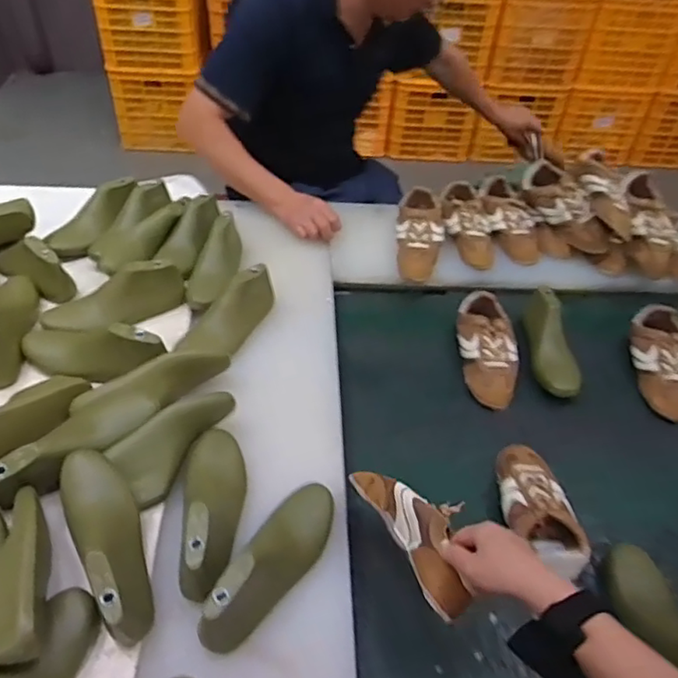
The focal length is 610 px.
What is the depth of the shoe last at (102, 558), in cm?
67.4
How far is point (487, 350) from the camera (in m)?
0.985
